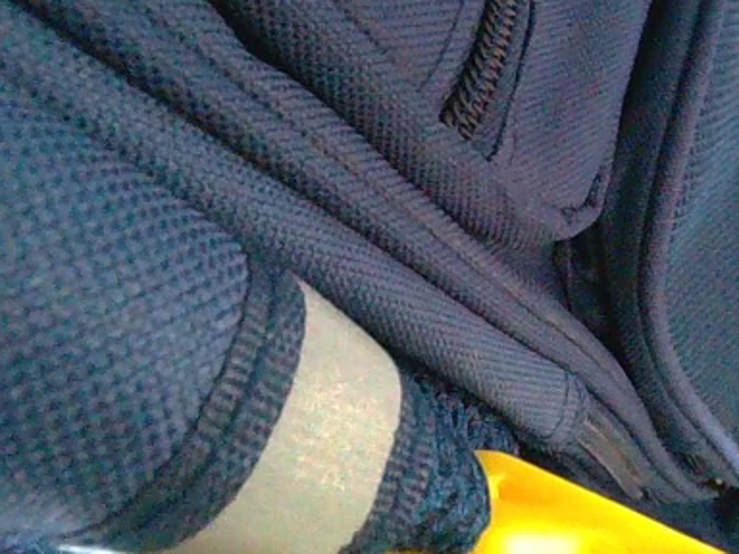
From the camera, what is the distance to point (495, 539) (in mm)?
71

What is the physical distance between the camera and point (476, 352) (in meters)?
0.11

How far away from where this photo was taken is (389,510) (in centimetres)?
7.2

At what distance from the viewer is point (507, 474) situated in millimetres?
84

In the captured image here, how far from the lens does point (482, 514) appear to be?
74 millimetres

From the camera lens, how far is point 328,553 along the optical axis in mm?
70

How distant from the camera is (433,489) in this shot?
7.4 centimetres

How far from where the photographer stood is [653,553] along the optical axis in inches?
2.63
